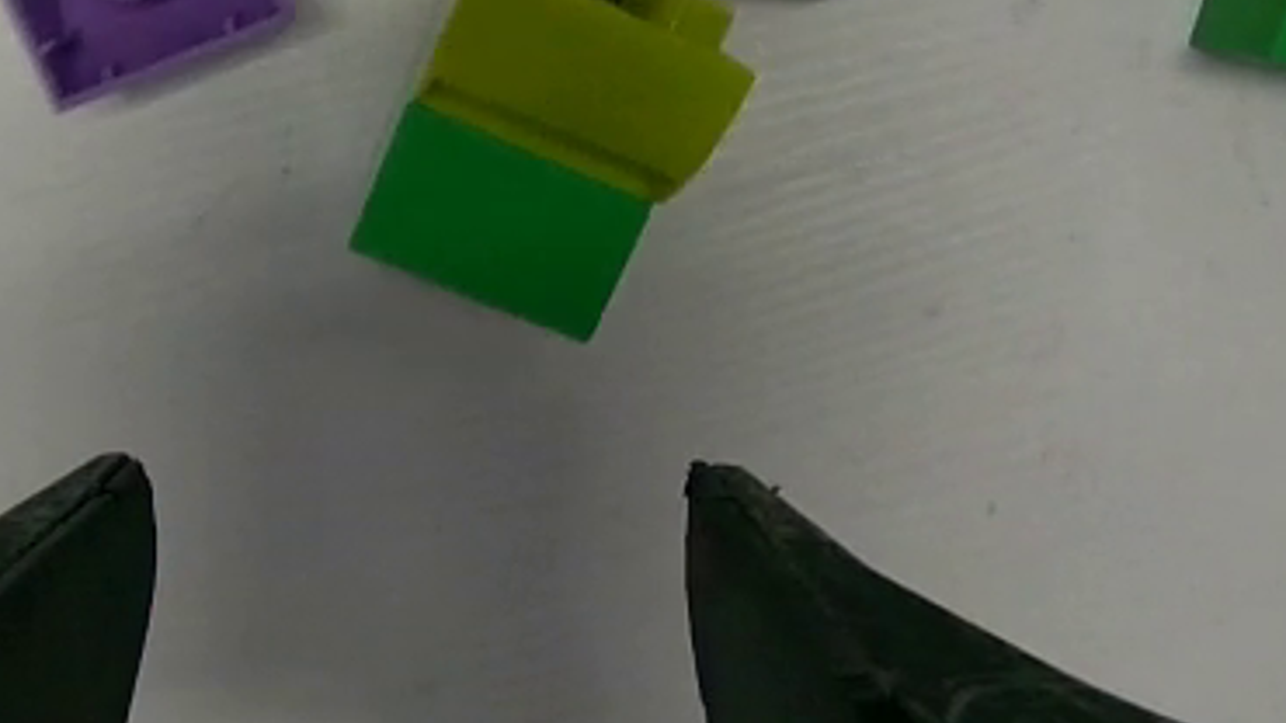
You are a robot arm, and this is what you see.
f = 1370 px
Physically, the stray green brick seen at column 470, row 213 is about 31 millimeters in length.
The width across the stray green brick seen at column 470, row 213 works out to 19 millimeters.
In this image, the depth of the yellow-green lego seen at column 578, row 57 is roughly 141 millimeters.
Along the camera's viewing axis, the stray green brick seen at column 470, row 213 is 159 millimeters out.
